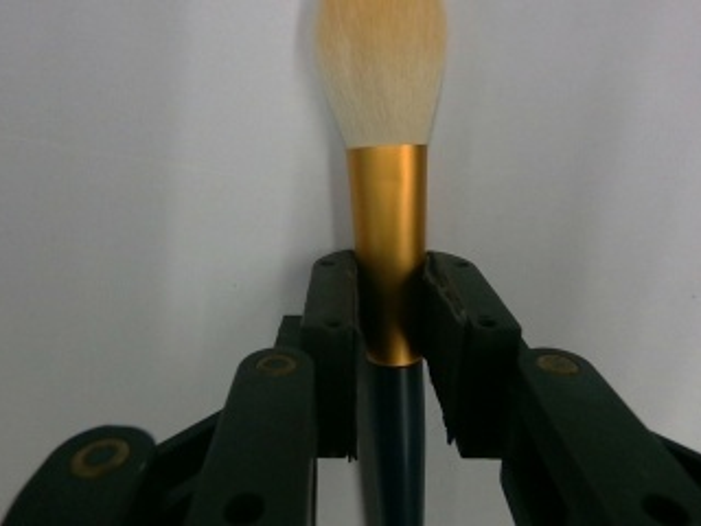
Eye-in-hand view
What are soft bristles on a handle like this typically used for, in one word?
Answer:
Brushing
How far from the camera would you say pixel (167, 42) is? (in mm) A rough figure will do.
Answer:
Looks like 92 millimetres.
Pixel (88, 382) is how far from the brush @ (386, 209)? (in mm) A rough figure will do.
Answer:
Approximately 77 millimetres.
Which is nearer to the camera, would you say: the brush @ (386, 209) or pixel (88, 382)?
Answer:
Should be the brush @ (386, 209).
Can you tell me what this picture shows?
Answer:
A black gripper is holding a soft-bristled brush with a gold-coloured ferrule and a dark handle against a plain pale background.
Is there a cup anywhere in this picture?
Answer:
No, there isn't a cup in view.
